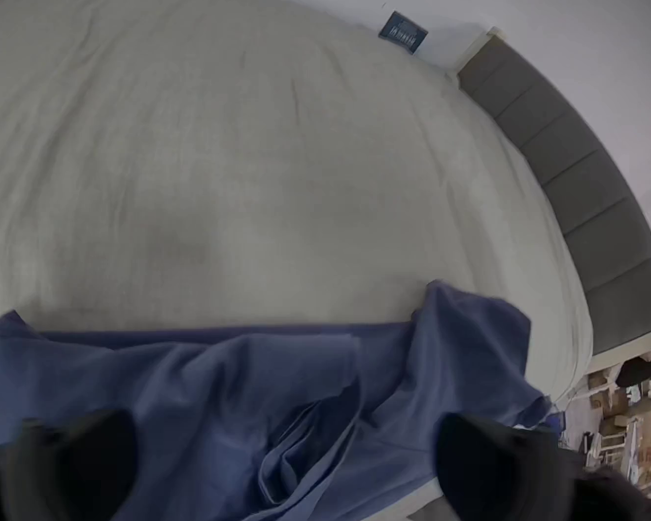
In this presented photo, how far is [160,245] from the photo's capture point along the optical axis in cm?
15.6

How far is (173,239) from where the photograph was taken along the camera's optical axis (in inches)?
6.38

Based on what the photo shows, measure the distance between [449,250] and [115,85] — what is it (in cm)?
40.0

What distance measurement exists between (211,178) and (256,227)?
52 millimetres

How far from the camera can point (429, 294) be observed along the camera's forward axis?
0.839ft

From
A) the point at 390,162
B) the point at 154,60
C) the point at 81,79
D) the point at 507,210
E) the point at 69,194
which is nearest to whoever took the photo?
the point at 69,194

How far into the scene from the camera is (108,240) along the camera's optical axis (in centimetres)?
13.8

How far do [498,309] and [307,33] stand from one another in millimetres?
567

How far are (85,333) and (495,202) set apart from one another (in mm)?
599

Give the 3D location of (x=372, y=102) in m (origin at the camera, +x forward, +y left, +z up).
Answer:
(0.387, -0.077, 0.242)

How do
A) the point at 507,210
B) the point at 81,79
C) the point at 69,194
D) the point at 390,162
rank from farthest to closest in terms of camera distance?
the point at 507,210
the point at 390,162
the point at 81,79
the point at 69,194

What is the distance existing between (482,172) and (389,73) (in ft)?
0.921

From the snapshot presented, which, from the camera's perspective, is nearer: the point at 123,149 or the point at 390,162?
the point at 123,149

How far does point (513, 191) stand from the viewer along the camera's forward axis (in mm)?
564

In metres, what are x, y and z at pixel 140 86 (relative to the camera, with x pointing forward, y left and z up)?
(0.193, 0.167, 0.170)

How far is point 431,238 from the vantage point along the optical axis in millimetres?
308

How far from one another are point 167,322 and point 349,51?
592mm

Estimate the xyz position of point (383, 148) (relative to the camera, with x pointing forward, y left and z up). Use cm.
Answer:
(33.7, -7.6, 14.2)

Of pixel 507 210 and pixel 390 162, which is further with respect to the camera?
pixel 507 210

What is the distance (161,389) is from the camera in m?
0.109

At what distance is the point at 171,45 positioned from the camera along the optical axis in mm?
238

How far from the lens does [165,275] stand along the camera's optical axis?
151 millimetres

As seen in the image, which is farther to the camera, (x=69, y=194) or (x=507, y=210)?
(x=507, y=210)
